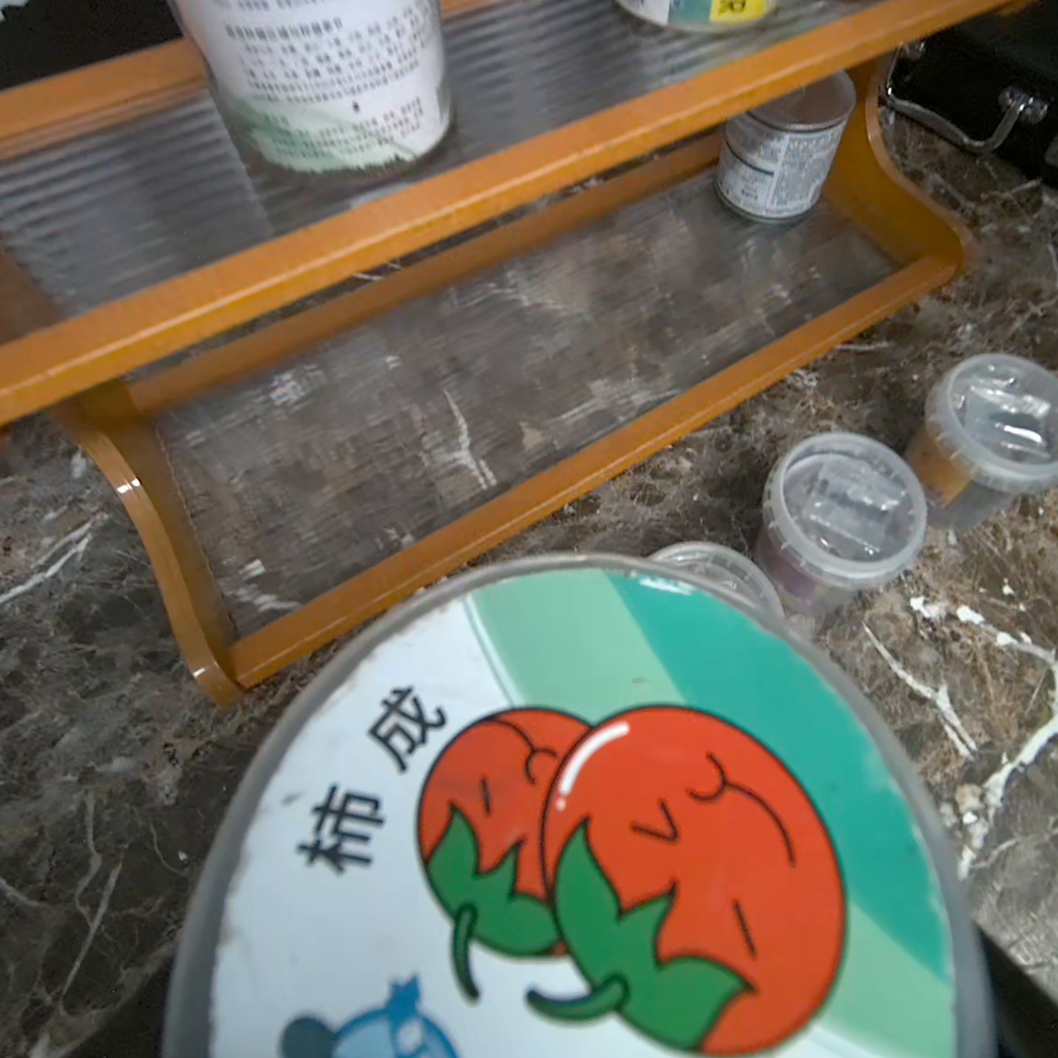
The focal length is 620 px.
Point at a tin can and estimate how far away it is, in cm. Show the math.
Pixel: (330, 89)
Edges: (213, 86), (447, 86)
Span in the image = 447 - 213 = 234 px
True span ~ 7.4 cm
Depth = focal length * true span / span in the image = 620 * 7.4 / 234 = 19.6 cm
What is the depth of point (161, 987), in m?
0.07
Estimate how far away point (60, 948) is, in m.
0.25
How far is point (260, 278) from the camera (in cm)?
19.5
